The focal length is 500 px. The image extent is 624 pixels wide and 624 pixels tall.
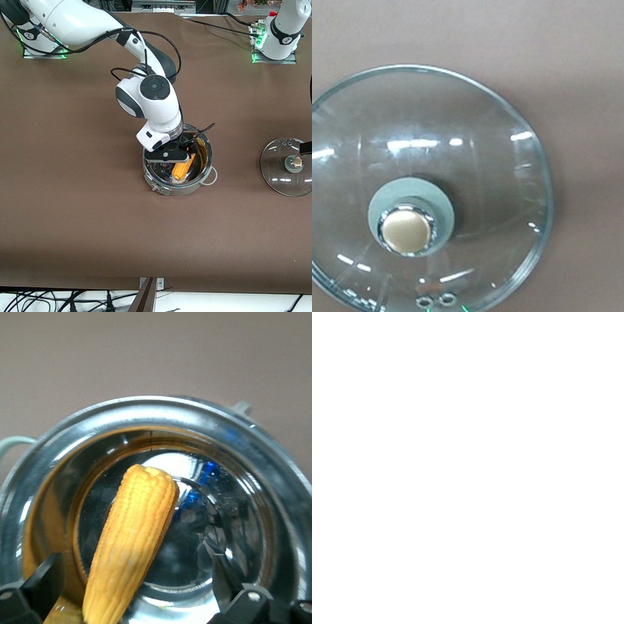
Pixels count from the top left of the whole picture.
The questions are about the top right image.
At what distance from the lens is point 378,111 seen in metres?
0.420

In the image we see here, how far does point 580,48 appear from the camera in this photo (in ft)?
1.319

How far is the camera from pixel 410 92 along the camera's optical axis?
41.5cm

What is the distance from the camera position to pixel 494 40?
1.322 ft

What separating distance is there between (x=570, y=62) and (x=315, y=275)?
292mm

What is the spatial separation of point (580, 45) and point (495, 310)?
0.251 meters

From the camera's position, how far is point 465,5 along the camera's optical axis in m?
0.397

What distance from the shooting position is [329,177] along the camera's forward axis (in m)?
0.435

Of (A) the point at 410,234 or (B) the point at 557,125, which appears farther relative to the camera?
(B) the point at 557,125

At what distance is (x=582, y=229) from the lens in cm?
44.1

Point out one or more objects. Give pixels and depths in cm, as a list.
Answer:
- lid [414,194]: 40.5 cm

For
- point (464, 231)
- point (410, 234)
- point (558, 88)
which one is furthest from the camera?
point (464, 231)

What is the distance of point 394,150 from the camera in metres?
0.427

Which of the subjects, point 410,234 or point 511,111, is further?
point 511,111

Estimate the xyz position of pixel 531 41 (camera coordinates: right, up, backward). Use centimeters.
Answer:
(5.1, 9.0, -40.2)

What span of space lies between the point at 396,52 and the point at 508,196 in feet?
0.497

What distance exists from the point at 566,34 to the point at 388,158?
17.8cm

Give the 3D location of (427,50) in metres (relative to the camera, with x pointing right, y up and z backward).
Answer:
(-0.032, 0.083, -0.407)
